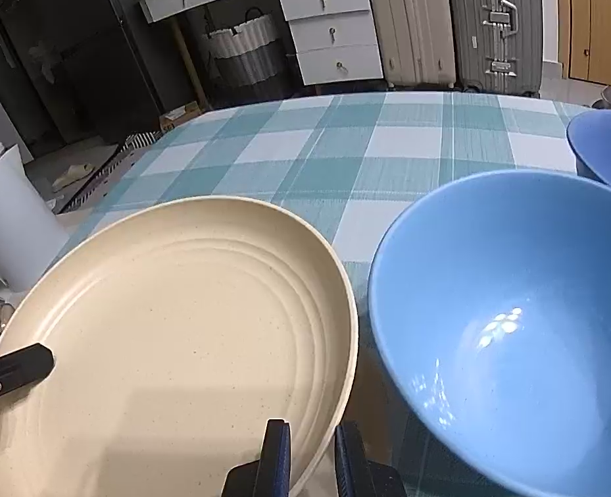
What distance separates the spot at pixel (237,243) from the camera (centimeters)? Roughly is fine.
21 centimeters
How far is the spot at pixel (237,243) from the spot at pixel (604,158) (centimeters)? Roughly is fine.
29 centimeters
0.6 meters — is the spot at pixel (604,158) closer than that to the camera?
yes
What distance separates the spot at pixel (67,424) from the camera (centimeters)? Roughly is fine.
16 centimeters
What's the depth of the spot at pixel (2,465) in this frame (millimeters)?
126 millimeters
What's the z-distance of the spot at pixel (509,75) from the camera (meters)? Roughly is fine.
1.48 meters
